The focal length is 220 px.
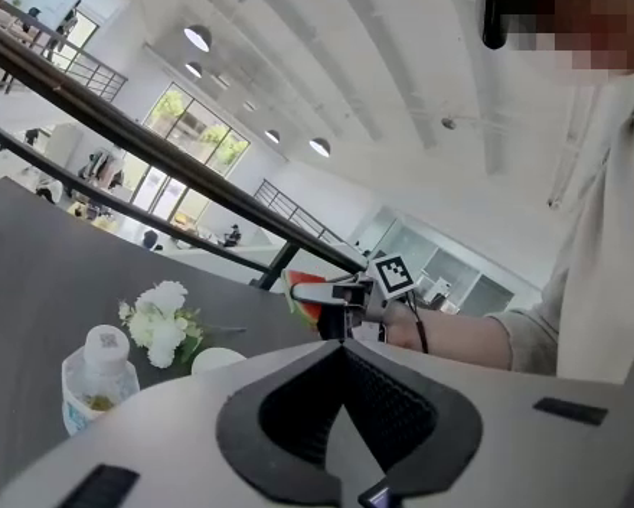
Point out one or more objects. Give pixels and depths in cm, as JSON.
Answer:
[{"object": "watermelon", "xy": [310, 311], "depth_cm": 32.7}]

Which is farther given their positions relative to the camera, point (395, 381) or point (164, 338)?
point (164, 338)

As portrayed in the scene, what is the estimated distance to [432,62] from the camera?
6.707ft

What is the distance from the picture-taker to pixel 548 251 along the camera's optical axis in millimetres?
2524

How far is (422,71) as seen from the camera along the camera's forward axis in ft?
7.49

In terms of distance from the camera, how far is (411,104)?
298.5cm

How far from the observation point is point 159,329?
1.038 feet

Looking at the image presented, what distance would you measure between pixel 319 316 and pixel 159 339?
26.2 cm

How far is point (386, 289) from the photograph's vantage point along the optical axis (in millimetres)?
311

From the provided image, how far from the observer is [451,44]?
161.4cm

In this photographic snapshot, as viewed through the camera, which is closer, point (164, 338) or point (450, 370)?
point (450, 370)

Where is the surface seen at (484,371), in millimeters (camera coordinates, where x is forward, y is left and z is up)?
(66, -64, -48)

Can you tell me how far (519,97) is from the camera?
5.066 ft

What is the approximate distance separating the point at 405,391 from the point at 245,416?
0.05 metres

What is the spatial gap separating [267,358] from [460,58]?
3.42m

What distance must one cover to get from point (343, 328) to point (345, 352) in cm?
25.8

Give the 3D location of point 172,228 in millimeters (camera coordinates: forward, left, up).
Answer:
(667, 484, 75)

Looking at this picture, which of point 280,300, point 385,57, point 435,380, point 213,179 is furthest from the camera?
point 385,57
